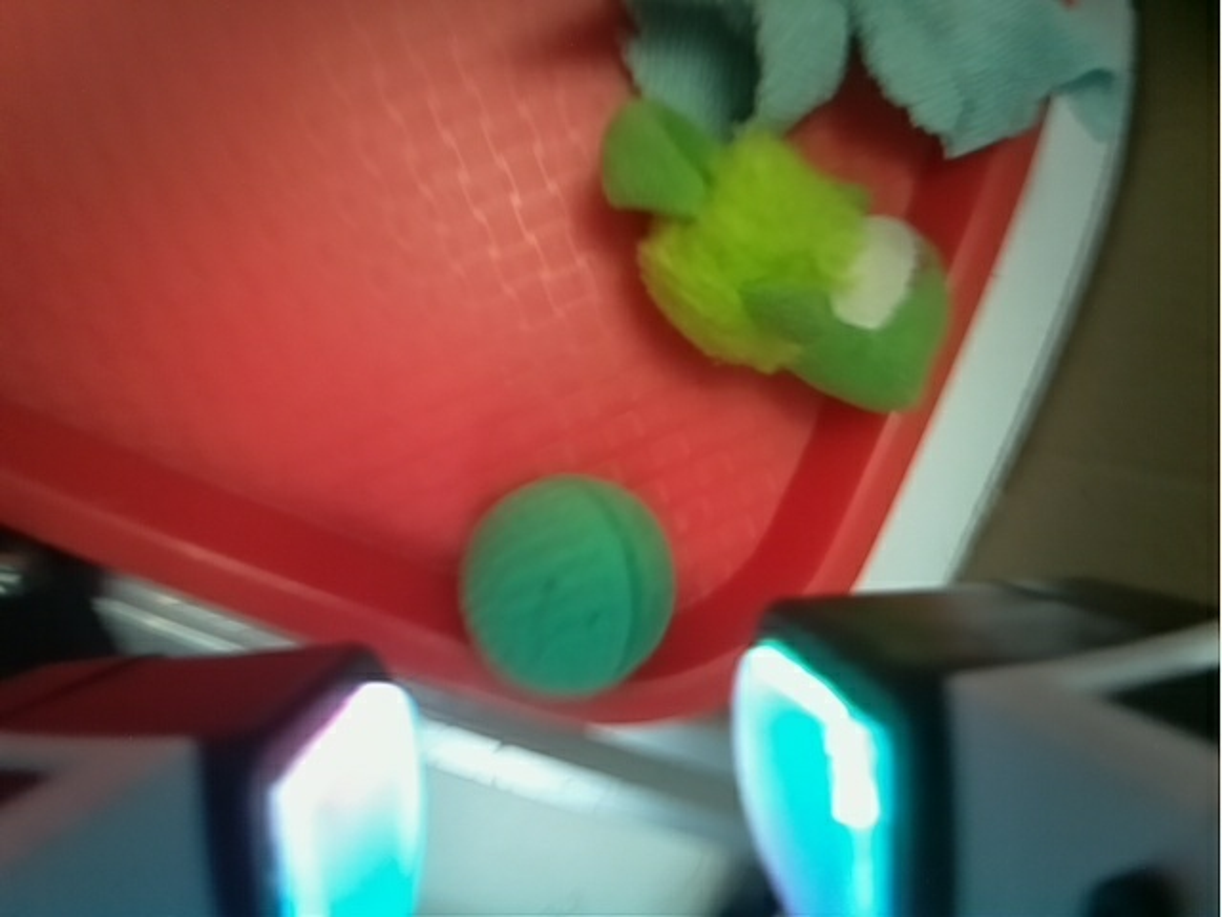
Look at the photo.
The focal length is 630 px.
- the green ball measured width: 40 mm
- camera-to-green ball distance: 113 mm
